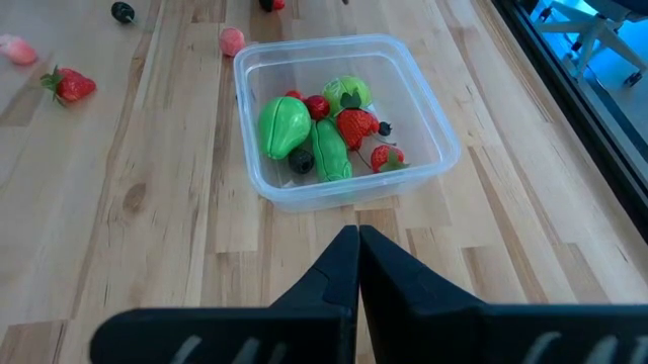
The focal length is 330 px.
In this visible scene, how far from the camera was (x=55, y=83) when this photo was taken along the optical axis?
32.9 centimetres

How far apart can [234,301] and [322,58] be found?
9.55 inches

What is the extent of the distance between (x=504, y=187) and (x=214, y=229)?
0.946 ft

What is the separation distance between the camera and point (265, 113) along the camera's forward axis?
1.009 ft

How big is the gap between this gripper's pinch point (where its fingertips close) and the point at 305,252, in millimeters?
182

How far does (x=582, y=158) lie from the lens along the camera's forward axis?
1.208ft

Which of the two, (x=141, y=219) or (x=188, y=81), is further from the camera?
(x=188, y=81)

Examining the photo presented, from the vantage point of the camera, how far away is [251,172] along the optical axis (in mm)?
238

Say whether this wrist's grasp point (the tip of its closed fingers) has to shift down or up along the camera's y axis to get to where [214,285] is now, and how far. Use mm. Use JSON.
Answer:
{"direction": "down", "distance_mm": 63}

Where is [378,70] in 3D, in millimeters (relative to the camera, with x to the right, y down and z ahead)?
(52, -123, 354)

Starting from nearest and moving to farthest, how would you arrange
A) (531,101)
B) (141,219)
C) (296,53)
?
(141,219), (296,53), (531,101)

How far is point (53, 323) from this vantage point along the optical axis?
9.42 inches

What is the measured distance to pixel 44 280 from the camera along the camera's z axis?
0.25m

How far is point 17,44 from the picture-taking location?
35.3 centimetres

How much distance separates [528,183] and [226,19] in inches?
16.64

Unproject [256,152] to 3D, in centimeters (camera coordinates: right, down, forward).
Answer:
(-5.7, -2.5, 25.5)

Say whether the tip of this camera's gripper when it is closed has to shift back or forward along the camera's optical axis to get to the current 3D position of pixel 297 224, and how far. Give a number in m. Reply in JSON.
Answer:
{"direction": "forward", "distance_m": 0.187}

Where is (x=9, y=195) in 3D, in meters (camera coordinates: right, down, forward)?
(-0.281, 0.010, 0.285)

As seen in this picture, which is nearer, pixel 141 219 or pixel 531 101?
pixel 141 219

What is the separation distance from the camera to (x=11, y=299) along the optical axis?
0.24 metres

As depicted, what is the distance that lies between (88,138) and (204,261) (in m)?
0.18

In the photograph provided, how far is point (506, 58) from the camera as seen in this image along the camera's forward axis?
45.0 cm

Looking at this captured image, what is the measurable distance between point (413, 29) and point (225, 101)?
286mm

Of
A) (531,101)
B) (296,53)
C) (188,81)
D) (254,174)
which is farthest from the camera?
(531,101)

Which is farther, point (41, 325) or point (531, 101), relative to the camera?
point (531, 101)

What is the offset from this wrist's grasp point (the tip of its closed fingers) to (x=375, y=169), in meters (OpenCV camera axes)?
(0.033, -0.032, 0.205)

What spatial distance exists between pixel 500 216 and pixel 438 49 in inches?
9.92
